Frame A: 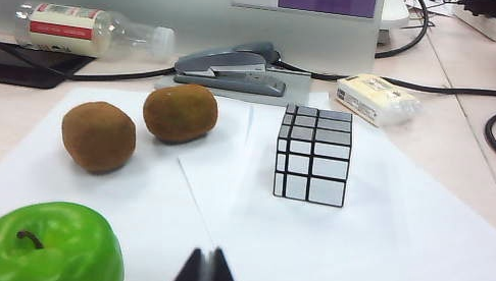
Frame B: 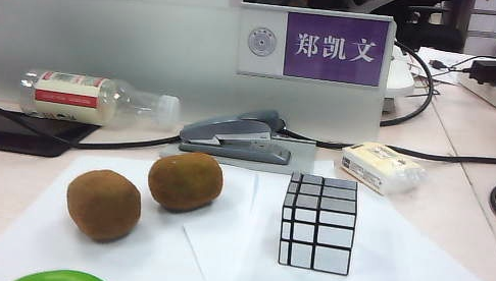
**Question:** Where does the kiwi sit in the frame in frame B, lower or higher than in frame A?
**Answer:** Lower

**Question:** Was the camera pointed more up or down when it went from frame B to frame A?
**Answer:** Down

